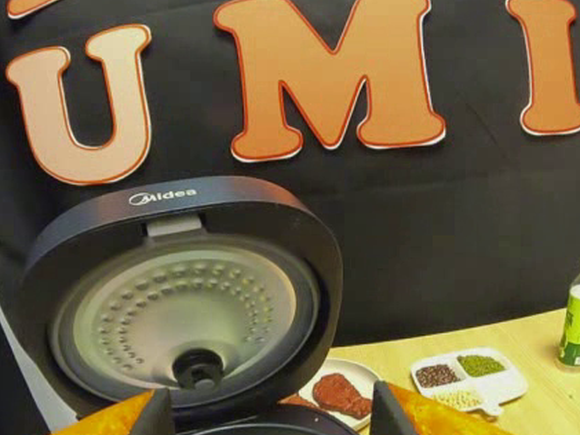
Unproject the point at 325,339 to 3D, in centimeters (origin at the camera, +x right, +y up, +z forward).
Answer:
(3.0, -11.1, 34.0)

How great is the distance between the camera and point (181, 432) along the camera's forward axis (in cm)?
34.7

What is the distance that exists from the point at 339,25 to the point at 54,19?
0.539 meters

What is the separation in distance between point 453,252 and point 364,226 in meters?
0.169

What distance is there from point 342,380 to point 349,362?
43 mm

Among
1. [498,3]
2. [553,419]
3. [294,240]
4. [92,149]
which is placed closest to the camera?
[294,240]

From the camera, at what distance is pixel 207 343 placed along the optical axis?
1.068ft

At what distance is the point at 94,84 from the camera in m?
0.705

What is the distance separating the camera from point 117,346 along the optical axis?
0.294 metres

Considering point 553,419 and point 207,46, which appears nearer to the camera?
point 553,419

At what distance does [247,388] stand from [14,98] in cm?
82.5

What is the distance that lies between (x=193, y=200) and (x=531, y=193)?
64.7 cm

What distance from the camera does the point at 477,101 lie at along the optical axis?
649 millimetres

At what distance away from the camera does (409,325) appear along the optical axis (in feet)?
2.504

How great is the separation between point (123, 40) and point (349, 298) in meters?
0.652

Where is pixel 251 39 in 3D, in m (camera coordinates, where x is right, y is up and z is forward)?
(-0.057, 0.323, 0.646)

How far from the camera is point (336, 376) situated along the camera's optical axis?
2.043ft

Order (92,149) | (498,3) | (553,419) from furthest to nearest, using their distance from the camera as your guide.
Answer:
(92,149), (498,3), (553,419)

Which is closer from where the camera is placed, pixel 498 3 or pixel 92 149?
pixel 498 3

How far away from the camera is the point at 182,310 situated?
0.297m

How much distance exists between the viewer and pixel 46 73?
0.708 metres

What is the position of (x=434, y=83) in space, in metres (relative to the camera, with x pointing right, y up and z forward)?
(0.234, 0.240, 0.645)

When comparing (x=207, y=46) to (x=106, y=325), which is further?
(x=207, y=46)
